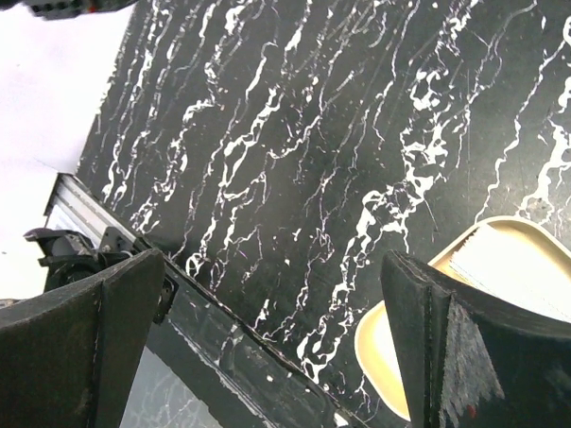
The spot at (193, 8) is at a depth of 58 cm.
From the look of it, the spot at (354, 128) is 41 cm from the camera.
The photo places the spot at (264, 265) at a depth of 46 cm.
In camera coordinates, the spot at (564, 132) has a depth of 30 cm.
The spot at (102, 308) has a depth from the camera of 10 cm.
